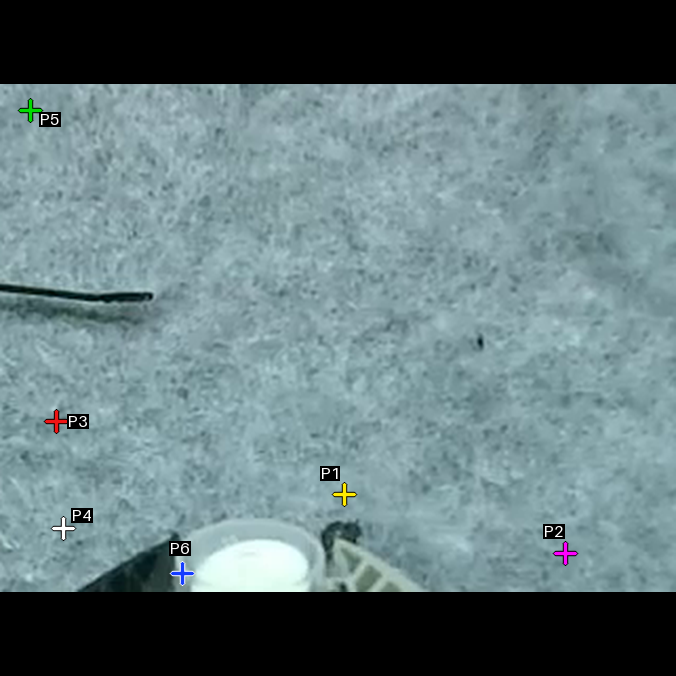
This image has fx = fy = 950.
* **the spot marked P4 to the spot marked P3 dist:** 0.017 m
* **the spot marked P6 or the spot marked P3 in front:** the spot marked P6
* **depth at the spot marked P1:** 0.140 m
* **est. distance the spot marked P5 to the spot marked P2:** 0.102 m
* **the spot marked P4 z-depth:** 0.142 m
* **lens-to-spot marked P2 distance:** 0.139 m
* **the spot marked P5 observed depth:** 0.142 m
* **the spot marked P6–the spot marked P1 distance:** 0.031 m
